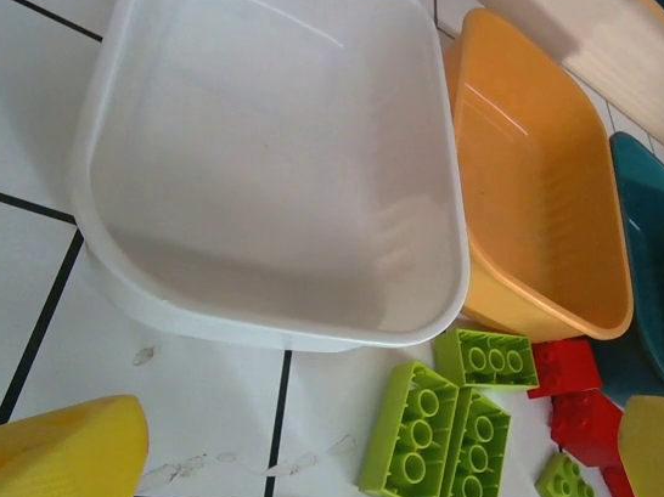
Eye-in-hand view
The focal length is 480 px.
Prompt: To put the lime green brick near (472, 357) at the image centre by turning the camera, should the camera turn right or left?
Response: right

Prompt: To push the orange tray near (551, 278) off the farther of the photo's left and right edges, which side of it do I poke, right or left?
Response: right

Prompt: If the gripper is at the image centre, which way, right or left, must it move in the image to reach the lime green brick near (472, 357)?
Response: right

